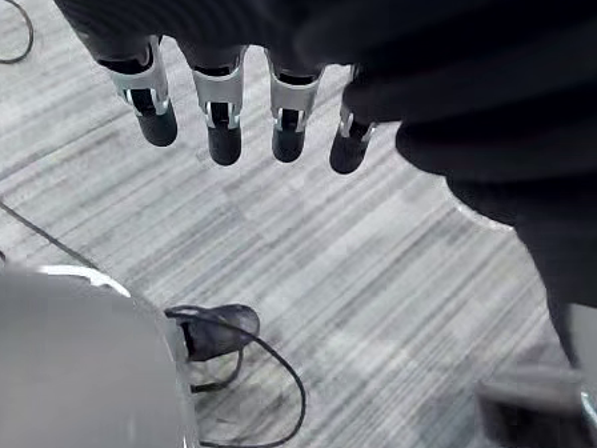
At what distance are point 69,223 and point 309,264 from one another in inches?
13.80

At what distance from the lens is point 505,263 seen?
699mm

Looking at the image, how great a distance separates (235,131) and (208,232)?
478 millimetres

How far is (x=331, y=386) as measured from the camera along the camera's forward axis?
0.60m

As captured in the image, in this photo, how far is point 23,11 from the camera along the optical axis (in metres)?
0.64

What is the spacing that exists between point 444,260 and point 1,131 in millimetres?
713

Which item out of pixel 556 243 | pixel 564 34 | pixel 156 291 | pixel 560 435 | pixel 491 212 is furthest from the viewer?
pixel 156 291

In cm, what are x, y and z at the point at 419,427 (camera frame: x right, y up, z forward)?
(17.9, -30.2, 60.5)

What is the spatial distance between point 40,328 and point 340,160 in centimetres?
16.3

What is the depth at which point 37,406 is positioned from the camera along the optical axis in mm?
175

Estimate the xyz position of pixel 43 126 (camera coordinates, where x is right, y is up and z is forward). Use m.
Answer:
(-0.379, 0.146, 0.605)

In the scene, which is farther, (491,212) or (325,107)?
(325,107)

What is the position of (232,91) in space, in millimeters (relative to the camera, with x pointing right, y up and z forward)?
(-26, 52, 156)

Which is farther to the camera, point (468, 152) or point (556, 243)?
point (556, 243)

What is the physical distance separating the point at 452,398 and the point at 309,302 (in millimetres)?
266

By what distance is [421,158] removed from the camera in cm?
6.4

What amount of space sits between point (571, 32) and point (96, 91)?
0.71 meters

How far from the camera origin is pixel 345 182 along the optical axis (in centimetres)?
68.5

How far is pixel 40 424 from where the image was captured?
17.4 centimetres

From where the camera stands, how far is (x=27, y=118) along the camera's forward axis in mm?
603

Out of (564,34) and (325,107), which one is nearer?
(564,34)

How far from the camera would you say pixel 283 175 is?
2.187 feet

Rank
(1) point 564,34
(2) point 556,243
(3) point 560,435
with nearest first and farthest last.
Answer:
(1) point 564,34 < (2) point 556,243 < (3) point 560,435
